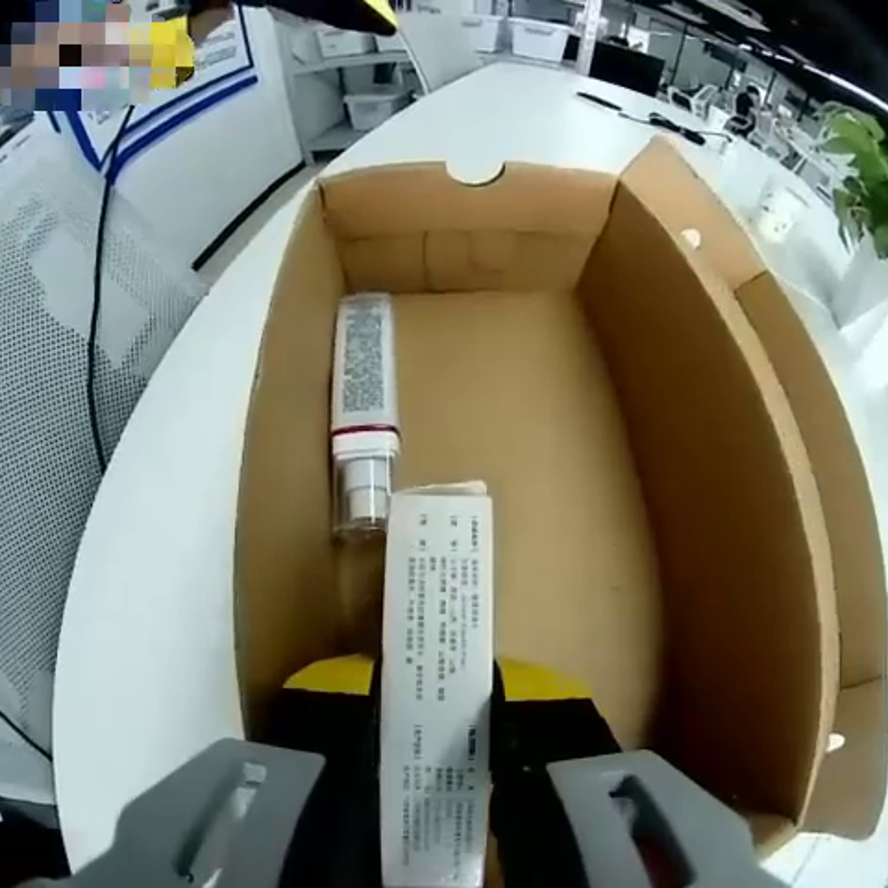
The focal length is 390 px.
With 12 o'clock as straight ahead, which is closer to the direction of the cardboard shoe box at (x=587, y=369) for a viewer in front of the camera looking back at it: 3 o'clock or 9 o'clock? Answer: 9 o'clock
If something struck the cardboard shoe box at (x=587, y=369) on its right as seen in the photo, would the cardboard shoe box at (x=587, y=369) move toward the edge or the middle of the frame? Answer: The middle
